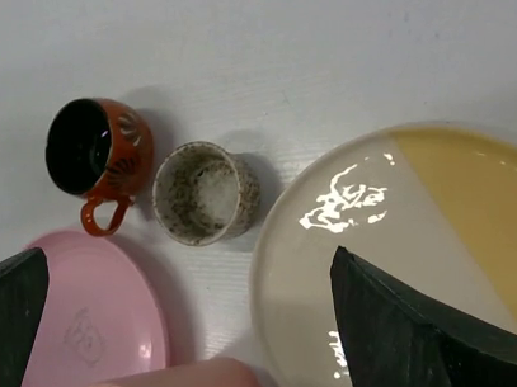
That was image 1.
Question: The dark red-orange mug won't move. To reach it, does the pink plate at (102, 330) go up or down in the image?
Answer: up

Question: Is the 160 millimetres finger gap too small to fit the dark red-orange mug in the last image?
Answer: No

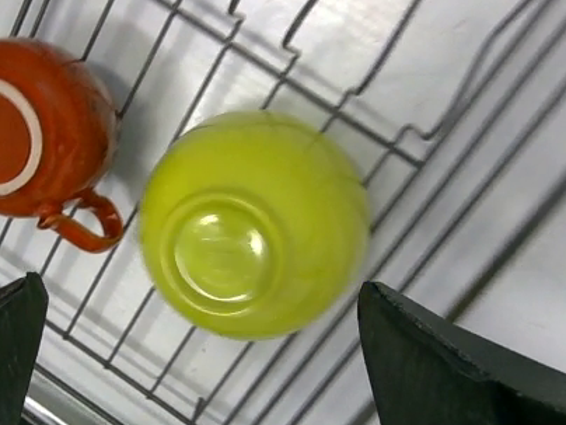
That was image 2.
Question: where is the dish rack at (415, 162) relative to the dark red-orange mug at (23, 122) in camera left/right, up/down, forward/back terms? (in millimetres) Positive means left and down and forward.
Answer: -177, +10, +49

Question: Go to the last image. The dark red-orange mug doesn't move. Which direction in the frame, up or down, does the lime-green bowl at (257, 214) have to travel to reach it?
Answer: up

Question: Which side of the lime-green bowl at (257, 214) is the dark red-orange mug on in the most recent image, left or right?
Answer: left

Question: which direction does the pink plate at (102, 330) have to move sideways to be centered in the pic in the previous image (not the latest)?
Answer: right

